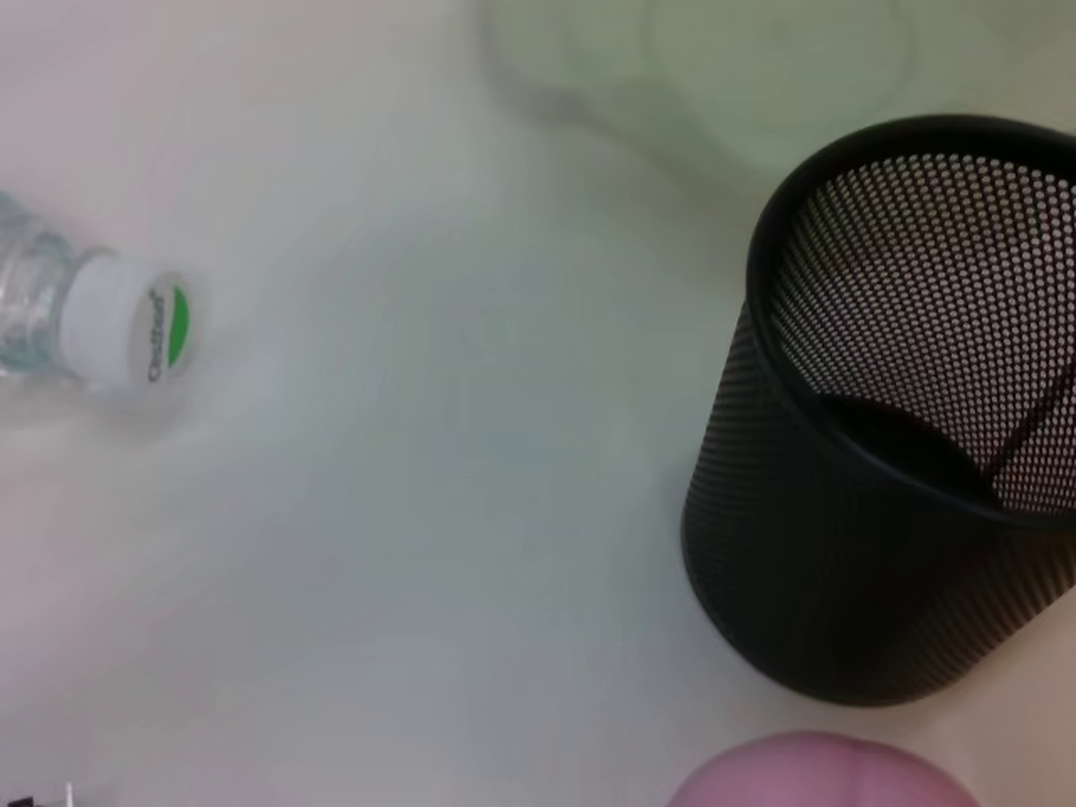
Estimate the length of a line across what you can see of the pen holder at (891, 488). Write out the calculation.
Physical span ≈ 12.6 cm
Opposite edges: (878, 126), (878, 705)
Span in the image = 705 − 126 = 579 px
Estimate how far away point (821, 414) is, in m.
0.159
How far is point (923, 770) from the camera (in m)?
0.225
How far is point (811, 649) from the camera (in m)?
0.218
